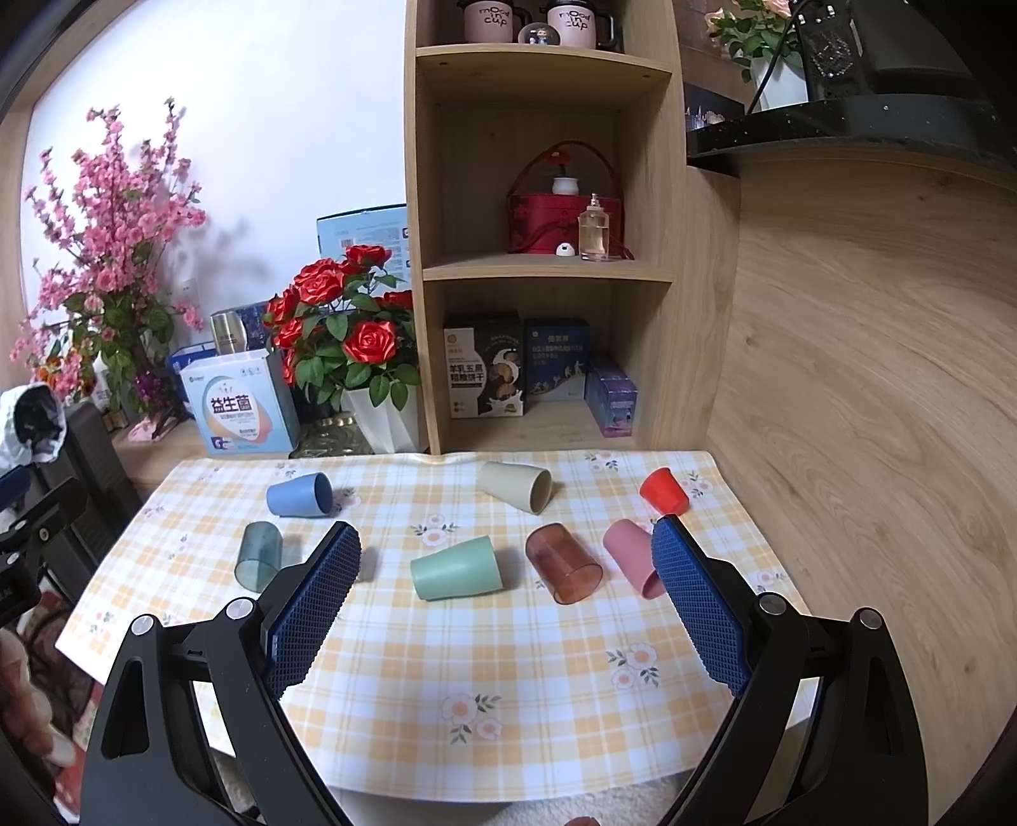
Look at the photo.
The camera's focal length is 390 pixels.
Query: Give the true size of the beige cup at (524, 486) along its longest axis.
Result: 119 mm.
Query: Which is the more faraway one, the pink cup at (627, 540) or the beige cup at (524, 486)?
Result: The beige cup.
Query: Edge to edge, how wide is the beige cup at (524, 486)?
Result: 63 mm.
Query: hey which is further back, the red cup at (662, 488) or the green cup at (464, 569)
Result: The red cup.
